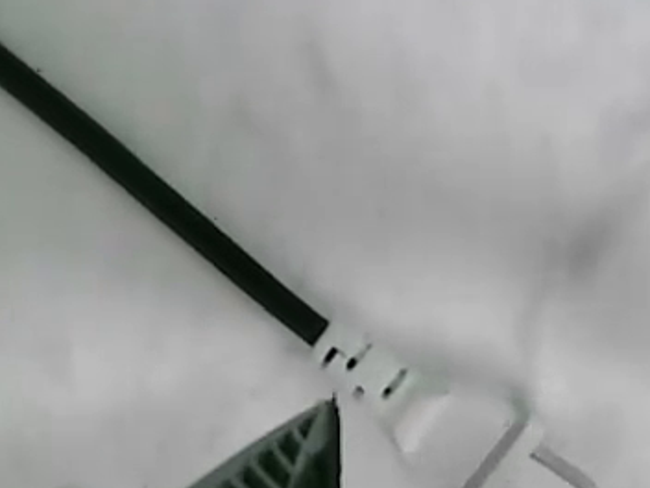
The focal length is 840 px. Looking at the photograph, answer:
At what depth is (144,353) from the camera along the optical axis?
13.8 centimetres

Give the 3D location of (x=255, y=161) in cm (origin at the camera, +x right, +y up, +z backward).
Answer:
(-1.0, 1.2, -12.8)

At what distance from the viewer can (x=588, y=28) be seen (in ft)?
0.396

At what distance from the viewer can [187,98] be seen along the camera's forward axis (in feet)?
0.415

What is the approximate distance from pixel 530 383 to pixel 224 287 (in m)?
0.053

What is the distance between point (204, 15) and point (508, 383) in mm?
75

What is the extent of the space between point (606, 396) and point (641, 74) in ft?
0.171

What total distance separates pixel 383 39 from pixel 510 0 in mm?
19

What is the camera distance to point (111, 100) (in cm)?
12.7

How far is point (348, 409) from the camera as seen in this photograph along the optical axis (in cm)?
13.9

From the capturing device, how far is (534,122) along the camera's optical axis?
125 mm

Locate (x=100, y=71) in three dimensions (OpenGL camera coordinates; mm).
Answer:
(-33, 25, -126)

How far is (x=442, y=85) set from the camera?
124mm

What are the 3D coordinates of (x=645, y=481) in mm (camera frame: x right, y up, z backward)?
(55, -41, -141)

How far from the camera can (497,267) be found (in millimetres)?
131

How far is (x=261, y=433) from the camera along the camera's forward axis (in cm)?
14.1
